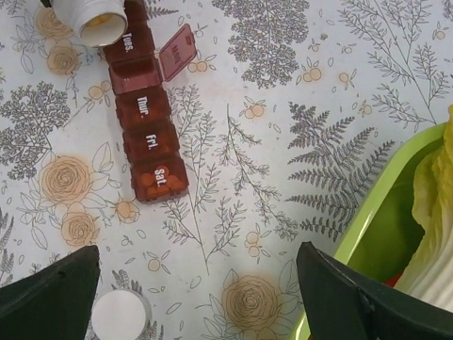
- The gripper must shift which way to line up with the white plastic vitamin bottle, left or right?
- My answer: left.
- Along the approach vector, what's the offset from the TCP to the white bottle cap at (x=121, y=315)?
- 1.1 inches more.
- Project the fingertip-to-white plastic vitamin bottle vector onto the approach axis: how long is it?
- 6.6 inches from the fingertips.
- right of the claw: the white bottle cap at (x=121, y=315)?
- no
